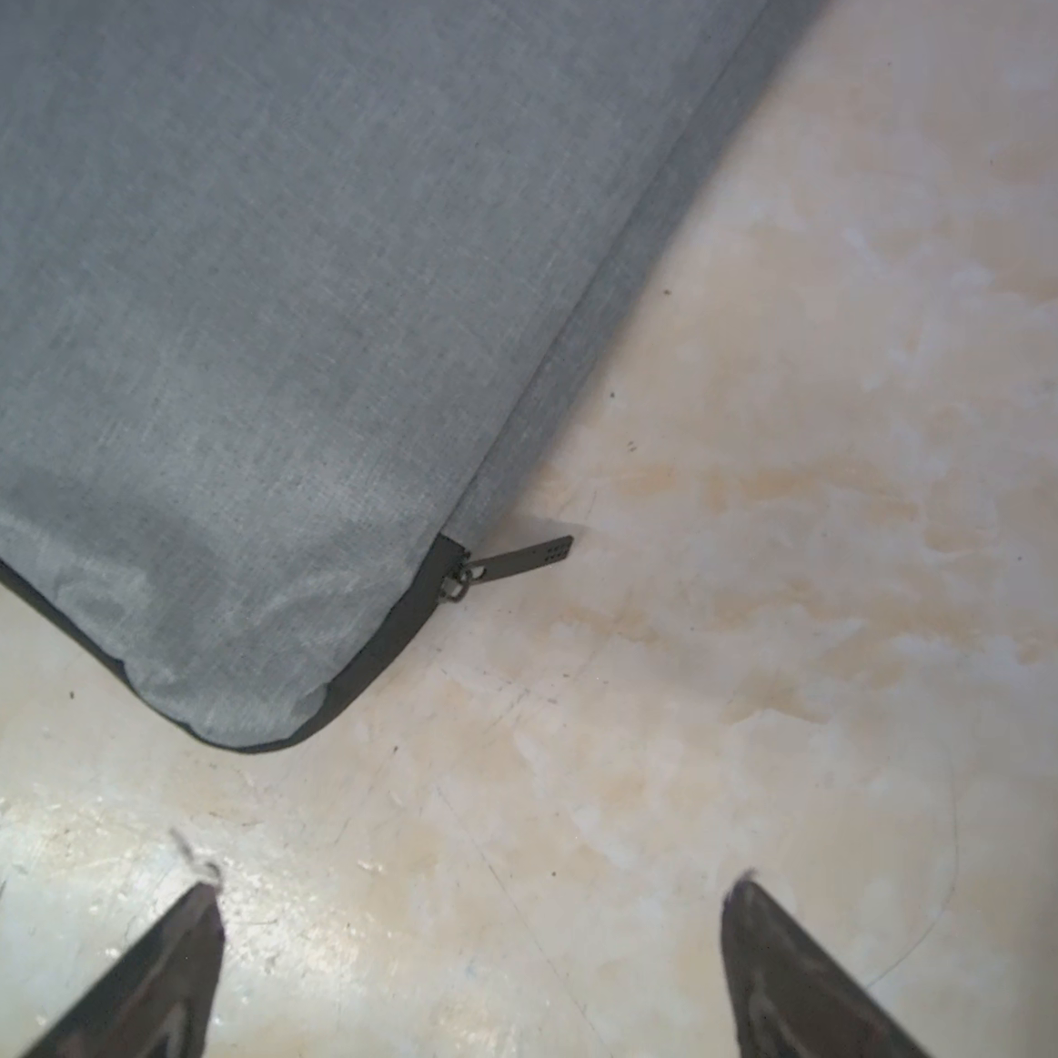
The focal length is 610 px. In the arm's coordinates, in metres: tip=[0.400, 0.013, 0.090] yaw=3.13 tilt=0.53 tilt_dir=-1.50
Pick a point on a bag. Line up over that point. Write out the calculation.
Bag: at (226, 296)
Where the gripper would land: (492, 746)
Error right in the image ≈ -0.066 m
Error up in the image ≈ 0.110 m
Image right, in the arm's axes = (cos(yaw), sin(yaw)) = (cos(3.13), sin(3.13)) = (-1.000, 0.012)
Image up, in the arm's axes = (-sin(yaw), cos(yaw)) = (-0.012, -1.000)
Move = error right * image right + error up * image up = -0.066 * (-1.000, 0.012) + 0.110 * (-0.012, -1.000) = (0.065, -0.111) m
Goal = tip + move = (0.400, 0.013) + (0.065, -0.111) = (0.465, -0.098) m
Length of the move = sqrt(0.065^2 + (-0.111)^2) = 0.129 m
Lined up already (within 0.02 m)? 0.129 >= 0.02, so no
